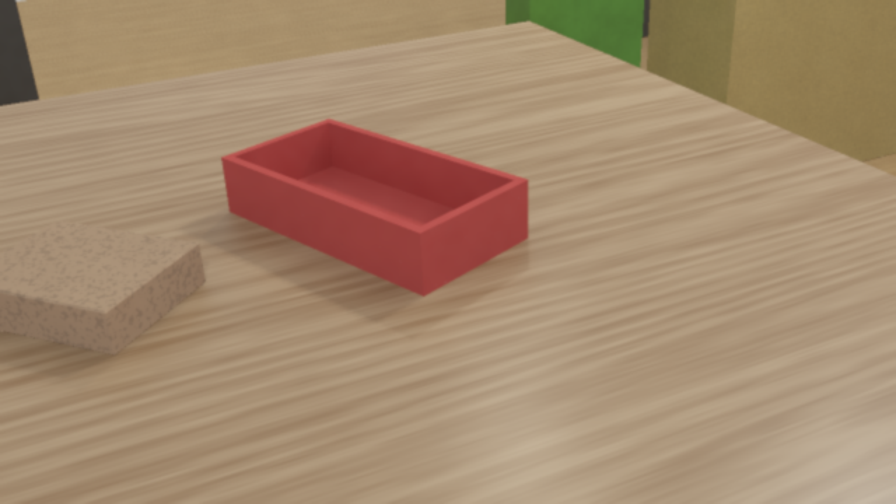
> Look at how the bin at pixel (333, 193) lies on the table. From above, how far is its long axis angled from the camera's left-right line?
~43°
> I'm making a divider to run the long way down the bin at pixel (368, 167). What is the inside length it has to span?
~13.4cm
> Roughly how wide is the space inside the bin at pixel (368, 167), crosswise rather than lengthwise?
~6.5cm
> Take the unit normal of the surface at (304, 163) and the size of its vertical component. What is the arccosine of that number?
~90°
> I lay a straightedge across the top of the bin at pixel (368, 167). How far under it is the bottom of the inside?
~2.7cm
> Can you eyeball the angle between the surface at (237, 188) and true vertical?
~0°
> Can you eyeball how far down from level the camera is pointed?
~27°
